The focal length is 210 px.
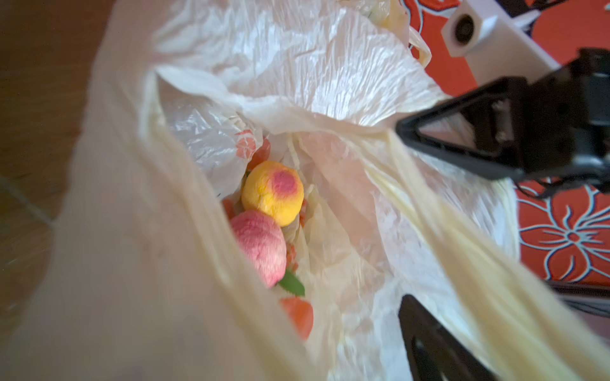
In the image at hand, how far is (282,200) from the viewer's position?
0.215 meters

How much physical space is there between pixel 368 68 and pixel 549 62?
0.402 ft

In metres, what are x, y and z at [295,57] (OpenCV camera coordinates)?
(-0.007, -0.065, 0.117)

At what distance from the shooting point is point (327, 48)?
0.408 feet

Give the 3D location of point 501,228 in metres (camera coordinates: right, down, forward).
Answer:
(0.135, 0.029, 0.150)

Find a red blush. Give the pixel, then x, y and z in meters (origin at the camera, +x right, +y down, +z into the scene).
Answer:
(284, 182), at (-0.024, -0.002, 0.218)

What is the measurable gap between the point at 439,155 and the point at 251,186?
0.529ft

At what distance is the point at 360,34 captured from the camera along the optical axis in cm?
12.9

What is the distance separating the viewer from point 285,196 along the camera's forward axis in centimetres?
21.6

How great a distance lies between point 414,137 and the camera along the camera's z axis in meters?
0.142

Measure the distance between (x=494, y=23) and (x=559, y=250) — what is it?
0.639m

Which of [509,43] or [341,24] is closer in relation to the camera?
[341,24]

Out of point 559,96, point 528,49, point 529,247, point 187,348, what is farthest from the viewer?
point 529,247

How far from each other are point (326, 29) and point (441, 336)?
144 mm

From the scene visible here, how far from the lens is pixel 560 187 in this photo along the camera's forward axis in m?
0.147

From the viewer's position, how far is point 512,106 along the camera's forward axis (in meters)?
0.138

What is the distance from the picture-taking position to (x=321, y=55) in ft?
0.406

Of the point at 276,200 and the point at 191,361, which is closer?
the point at 191,361
